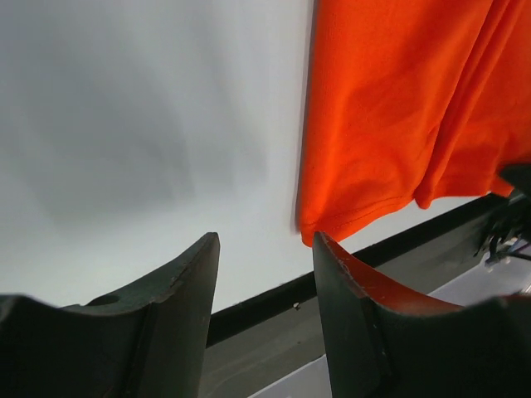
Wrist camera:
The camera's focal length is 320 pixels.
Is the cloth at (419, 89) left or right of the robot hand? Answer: right
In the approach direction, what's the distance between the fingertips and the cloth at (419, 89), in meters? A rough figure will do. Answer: 0.09 meters
